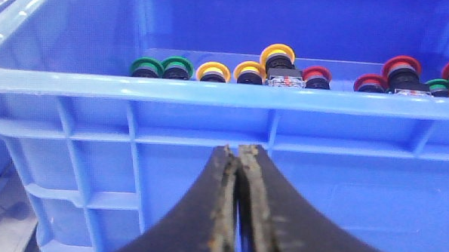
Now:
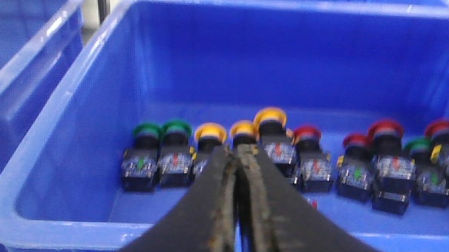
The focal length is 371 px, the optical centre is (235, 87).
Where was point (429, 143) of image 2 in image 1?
[447, 83]
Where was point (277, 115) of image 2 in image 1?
[285, 50]
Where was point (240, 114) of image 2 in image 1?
[244, 59]
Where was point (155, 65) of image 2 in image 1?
[155, 2]
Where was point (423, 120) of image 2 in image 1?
[437, 69]
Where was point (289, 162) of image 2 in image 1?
hidden
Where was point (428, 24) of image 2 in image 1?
out of view
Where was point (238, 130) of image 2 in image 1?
[242, 70]
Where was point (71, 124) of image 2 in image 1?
[61, 14]
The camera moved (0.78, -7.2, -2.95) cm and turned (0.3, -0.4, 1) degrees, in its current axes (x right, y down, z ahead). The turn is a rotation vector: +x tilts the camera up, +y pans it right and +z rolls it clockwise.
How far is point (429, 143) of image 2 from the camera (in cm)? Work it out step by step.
Match in image 1: (447, 83)
Lens distortion: small
With the camera's turn undone = (447, 83) rotated by (-0.3, 0.4, -1) degrees = (450, 81)
Parallax in y = 81 - 143 = -62 px
Pixels from centre = 81 - 87 = -6 px
Depth = (focal length × move down - pixels from centre × move ahead) / parallax = (371 × (-7.2) - (-6) × (-2.95)) / (-62) = (-2671.2 - 17.7) / (-62) = -2688.9 / (-62) = 43.4 cm
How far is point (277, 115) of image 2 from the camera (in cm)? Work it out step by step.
Match in image 1: (285, 50)
Lens distortion: small
With the camera's turn undone = (285, 50) rotated by (-0.3, 0.4, -1) degrees = (287, 51)
Parallax in y = 51 - 115 = -64 px
Pixels from centre = 51 - 87 = -36 px
Depth = (focal length × move down - pixels from centre × move ahead) / parallax = (371 × (-7.2) - (-36) × (-2.95)) / (-64) = (-2671.2 - 106.2) / (-64) = -2777.4 / (-64) = 43.4 cm
